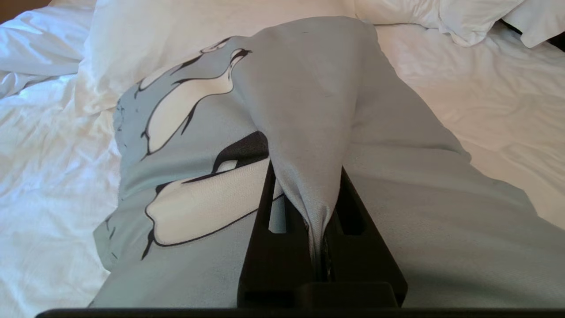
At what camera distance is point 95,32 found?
2.384ft

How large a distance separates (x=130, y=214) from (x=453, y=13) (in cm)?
102.7

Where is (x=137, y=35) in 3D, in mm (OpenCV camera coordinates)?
(-359, -311, 694)

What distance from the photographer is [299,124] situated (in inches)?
4.98

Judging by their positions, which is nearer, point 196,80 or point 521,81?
point 196,80

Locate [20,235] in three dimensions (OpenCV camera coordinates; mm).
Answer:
(-458, 130, 492)

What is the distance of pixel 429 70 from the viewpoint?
75.5cm

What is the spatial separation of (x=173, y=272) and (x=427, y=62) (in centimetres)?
86.4

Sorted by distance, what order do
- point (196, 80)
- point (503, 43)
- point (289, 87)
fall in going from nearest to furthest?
1. point (289, 87)
2. point (196, 80)
3. point (503, 43)

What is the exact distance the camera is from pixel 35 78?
31.57 inches

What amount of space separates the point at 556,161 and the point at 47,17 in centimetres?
128.4

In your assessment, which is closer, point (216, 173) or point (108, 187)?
point (216, 173)

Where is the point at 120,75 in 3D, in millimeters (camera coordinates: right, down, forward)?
(-416, -218, 720)

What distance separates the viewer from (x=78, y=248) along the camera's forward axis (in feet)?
1.541

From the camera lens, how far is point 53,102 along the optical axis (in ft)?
2.478

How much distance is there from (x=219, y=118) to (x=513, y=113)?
716 millimetres

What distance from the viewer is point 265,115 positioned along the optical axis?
13.2 cm

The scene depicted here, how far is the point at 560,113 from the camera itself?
0.608 m

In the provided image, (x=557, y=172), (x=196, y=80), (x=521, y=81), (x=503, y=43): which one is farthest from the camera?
(x=503, y=43)

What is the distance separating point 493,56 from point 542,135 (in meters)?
0.325

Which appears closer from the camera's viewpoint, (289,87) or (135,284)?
(135,284)

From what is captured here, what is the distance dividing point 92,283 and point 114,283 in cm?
39.2

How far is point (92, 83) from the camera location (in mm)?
734
